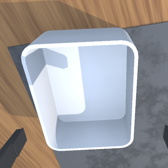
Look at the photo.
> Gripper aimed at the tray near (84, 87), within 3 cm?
Yep
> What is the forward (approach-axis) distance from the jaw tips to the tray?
About 6.9 cm
